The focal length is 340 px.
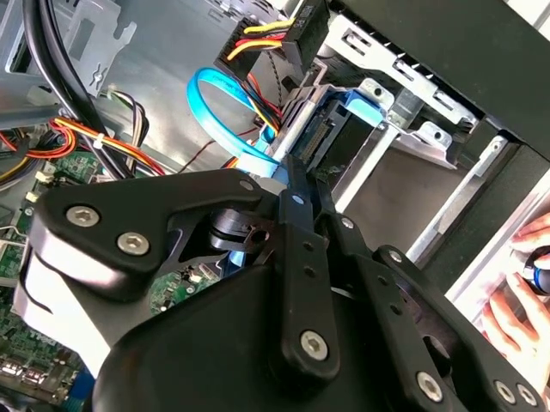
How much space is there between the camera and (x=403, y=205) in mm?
226

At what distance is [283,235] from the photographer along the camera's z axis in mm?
94

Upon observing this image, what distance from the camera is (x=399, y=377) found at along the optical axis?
0.065 m

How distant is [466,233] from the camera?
156 mm

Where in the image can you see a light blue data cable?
(203, 106)

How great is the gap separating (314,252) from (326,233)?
1.14 inches

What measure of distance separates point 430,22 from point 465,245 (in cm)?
9.8

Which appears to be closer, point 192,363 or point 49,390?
point 192,363

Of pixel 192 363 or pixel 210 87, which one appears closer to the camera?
pixel 192 363

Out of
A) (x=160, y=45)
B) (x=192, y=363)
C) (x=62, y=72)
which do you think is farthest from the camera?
(x=160, y=45)

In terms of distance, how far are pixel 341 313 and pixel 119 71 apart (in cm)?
28.4

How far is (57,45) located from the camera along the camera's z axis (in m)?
0.168

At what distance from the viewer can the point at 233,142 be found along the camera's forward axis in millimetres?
146

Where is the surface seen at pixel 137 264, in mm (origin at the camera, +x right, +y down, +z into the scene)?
(-27, 12, 67)

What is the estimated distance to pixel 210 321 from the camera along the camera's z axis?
6.7 centimetres

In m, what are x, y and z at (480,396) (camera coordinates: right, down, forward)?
(0.046, 0.043, 0.075)

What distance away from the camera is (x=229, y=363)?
2.41 inches

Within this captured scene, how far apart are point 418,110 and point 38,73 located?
9.03 inches
